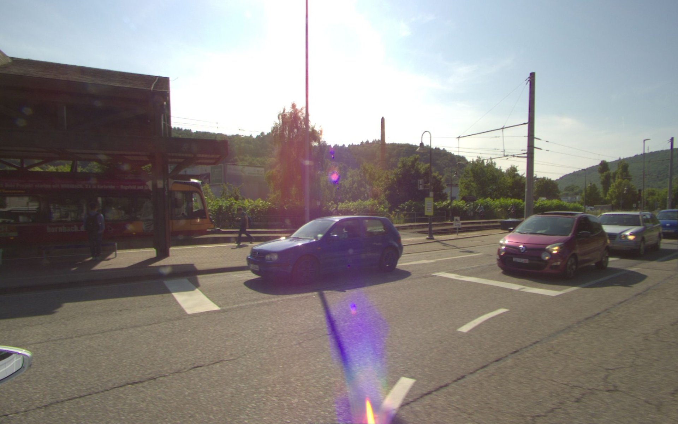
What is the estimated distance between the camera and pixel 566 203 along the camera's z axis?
54.1 meters

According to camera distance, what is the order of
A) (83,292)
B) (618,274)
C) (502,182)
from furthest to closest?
(502,182), (618,274), (83,292)

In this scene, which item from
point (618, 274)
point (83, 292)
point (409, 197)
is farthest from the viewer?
point (409, 197)

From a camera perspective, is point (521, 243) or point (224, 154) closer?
point (521, 243)

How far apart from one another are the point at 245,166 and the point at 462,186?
133ft

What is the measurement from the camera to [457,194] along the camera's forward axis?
6459 centimetres

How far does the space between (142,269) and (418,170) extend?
1370 inches

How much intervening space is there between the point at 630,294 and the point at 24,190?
22294 mm

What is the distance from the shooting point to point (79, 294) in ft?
22.1

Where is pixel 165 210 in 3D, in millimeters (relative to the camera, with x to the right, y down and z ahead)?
(-5656, -253, 11269)

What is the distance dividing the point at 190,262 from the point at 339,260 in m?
5.05

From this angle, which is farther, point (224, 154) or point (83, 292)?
point (224, 154)

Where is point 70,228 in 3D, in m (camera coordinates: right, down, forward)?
(-12.98, 0.45, 16.74)

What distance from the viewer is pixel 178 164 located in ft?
37.4

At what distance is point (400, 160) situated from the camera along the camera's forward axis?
4062 centimetres

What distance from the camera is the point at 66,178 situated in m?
16.5

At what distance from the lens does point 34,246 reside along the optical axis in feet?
47.7

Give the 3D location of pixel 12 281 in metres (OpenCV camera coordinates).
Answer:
(-7.02, 1.31, 7.46)

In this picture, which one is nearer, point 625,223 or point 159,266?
point 159,266

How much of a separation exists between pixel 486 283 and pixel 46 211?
1915 cm

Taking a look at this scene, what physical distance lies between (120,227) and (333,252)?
48.5 feet

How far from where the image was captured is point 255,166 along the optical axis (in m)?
63.9

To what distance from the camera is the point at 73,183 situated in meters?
16.8
